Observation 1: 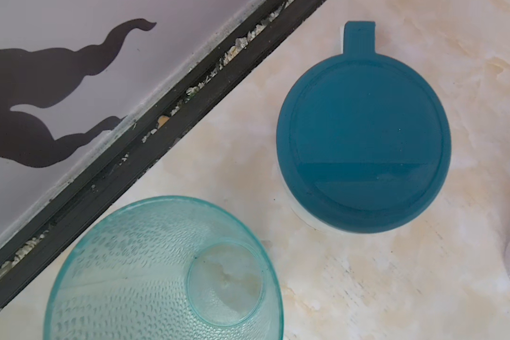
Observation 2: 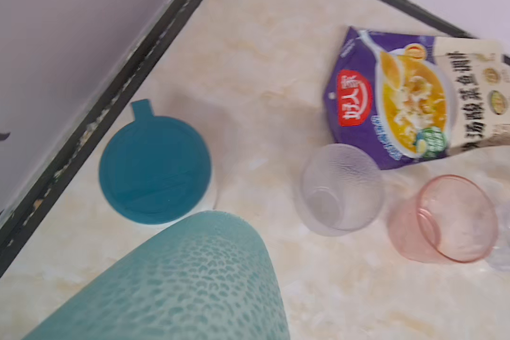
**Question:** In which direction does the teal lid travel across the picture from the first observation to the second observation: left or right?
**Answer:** left

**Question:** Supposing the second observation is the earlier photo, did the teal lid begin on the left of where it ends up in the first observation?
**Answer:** yes

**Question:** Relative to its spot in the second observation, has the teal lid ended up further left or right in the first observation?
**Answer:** right

